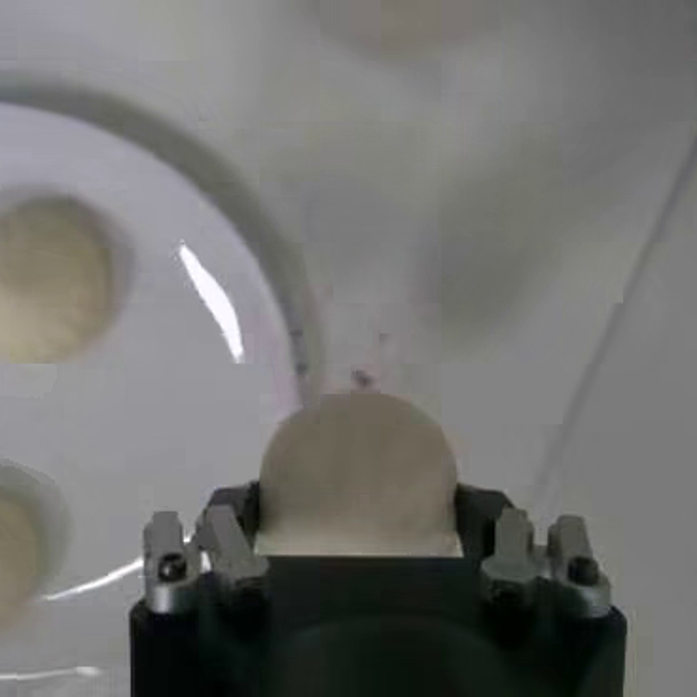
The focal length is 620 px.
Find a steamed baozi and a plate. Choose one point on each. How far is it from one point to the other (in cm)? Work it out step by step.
Steamed baozi: pixel (27, 275), depth ≈ 30.8 cm
Plate: pixel (228, 305), depth ≈ 35.8 cm
Difference in the image plane ≈ 9.3 cm
Depth difference = 35.8 − 30.8 = 5.0 cm
Distance = √(difference in the image plane² + depth difference²) = √(9.3² + 5.0²) = 10.6 cm
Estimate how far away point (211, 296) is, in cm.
35.7
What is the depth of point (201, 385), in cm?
36.8
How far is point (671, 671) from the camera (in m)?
0.493
